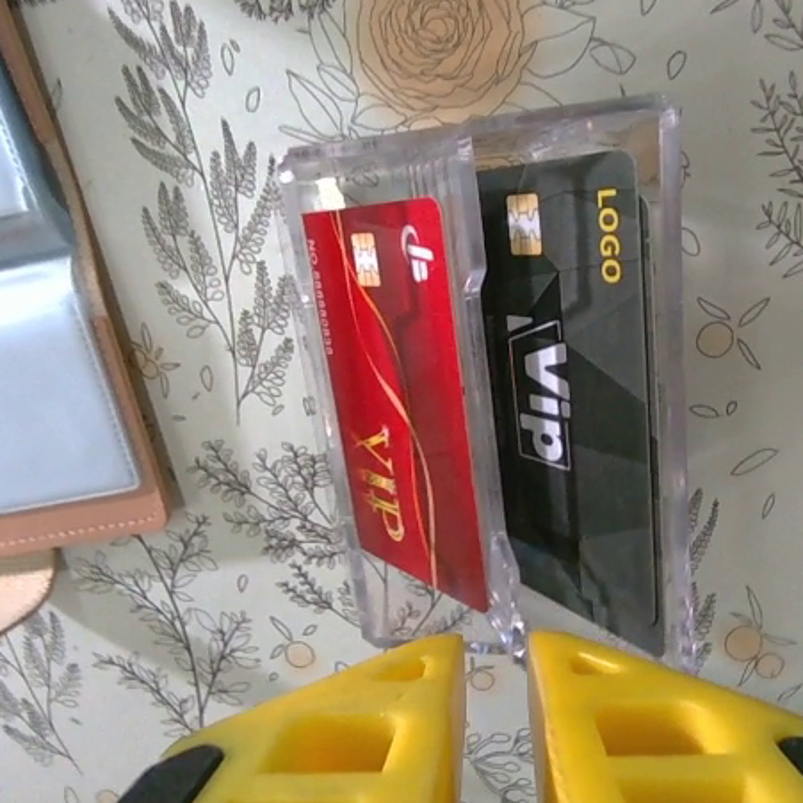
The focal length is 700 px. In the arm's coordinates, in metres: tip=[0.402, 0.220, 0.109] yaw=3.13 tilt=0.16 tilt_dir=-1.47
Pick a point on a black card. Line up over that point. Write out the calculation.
Black card: at (565, 381)
Where the gripper would land: (498, 519)
Offset right in the image ≈ 0.013 m
Offset up in the image ≈ 0.027 m
Image right, in the arm's axes = (cos(yaw), sin(yaw)) = (cos(3.13), sin(3.13)) = (-1.000, 0.012)
Image up, in the arm's axes = (-sin(yaw), cos(yaw)) = (-0.012, -1.000)
Move = offset right × image right + offset up × image up = 0.013 × (-1.000, 0.012) + 0.027 × (-0.012, -1.000) = (-0.013, -0.027) m
New position = tip + move = (0.402, 0.220) + (-0.013, -0.027) = (0.389, 0.193) m
Length of the move = √((-0.013)² + (-0.027)²) = 0.030 m
Lined up already (within 0.02 m)? 0.030 ≥ 0.02, so no
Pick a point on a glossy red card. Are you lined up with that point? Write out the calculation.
Glossy red card: at (405, 401)
Where the gripper would land: (498, 519)
Offset right in the image ≈ -0.020 m
Offset up in the image ≈ 0.019 m
Image right, in the arm's axes = (cos(yaw), sin(yaw)) = (cos(3.13), sin(3.13)) = (-1.000, 0.012)
Image up, in the arm's axes = (-sin(yaw), cos(yaw)) = (-0.012, -1.000)
Move = offset right × image right + offset up × image up = -0.020 × (-1.000, 0.012) + 0.019 × (-0.012, -1.000) = (0.020, -0.019) m
New position = tip + move = (0.402, 0.220) + (0.020, -0.019) = (0.422, 0.201) m
Length of the move = √(0.020² + (-0.019)²) = 0.028 m
Lined up (within 0.02 m)? 0.028 ≥ 0.02, so no
